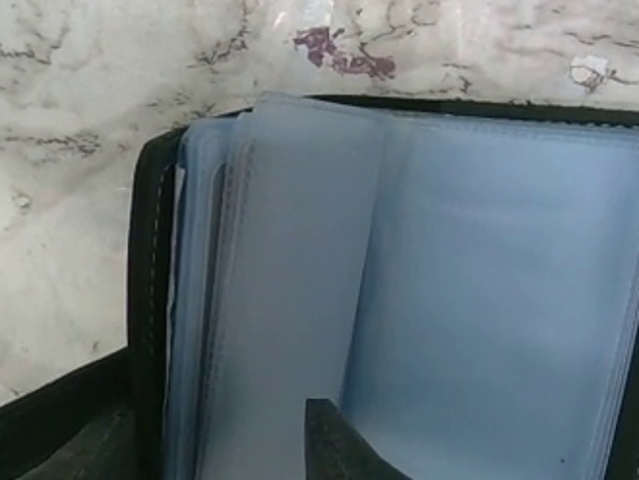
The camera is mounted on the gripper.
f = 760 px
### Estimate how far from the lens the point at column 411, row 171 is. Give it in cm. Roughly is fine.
~18 cm

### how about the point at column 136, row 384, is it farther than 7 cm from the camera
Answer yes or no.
yes

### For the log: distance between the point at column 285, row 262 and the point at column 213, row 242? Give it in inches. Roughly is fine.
~1 in

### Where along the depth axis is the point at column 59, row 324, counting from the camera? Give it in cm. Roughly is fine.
~22 cm

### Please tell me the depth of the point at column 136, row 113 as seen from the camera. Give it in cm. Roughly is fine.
~20 cm

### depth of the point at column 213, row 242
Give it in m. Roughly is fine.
~0.13 m

